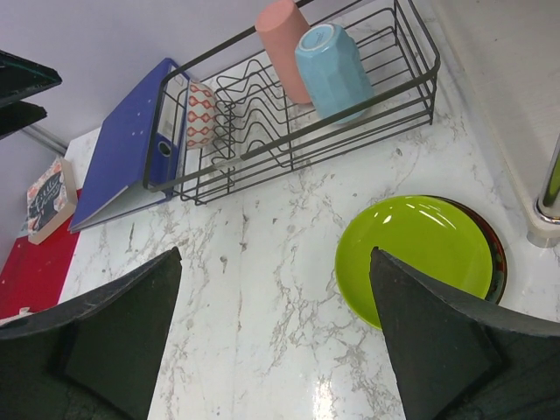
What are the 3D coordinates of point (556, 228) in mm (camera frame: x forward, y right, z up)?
(272, 224, -14)

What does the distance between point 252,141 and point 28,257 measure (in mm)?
586

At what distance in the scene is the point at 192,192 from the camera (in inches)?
23.62

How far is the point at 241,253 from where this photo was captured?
1.606 feet

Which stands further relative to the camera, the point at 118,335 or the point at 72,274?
the point at 72,274

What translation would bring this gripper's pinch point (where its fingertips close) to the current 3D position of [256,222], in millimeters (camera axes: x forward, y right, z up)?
(353, -30, 4)

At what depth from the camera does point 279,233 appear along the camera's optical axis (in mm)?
475

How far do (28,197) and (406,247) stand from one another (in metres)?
0.90

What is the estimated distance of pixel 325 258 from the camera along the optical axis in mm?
426

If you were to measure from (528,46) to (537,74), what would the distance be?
42 millimetres

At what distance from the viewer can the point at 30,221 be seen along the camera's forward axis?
779 millimetres

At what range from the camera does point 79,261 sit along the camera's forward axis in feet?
2.19

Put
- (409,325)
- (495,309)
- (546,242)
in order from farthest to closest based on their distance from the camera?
(546,242) → (409,325) → (495,309)

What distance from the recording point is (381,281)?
132mm

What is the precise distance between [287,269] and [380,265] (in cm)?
31.7

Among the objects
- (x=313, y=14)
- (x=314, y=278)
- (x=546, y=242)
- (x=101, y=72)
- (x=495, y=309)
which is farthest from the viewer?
(x=101, y=72)

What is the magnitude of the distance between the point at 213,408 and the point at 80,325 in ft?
1.29

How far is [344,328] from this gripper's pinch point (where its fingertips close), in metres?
0.26

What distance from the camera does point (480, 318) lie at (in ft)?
0.25

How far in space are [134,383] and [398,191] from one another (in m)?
0.38

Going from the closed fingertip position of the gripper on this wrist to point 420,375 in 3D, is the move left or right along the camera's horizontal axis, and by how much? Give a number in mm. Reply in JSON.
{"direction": "right", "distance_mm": 42}

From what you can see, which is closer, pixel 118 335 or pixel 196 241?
pixel 118 335

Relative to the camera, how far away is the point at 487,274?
31.1cm

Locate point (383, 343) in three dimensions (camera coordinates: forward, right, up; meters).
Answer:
(0.353, 0.109, -0.137)

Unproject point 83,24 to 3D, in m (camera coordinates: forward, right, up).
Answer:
(0.656, -0.378, 0.363)

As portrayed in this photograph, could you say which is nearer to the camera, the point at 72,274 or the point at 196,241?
the point at 196,241

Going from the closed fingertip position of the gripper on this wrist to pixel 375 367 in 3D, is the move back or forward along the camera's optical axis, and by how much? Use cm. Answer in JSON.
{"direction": "forward", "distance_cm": 19.7}
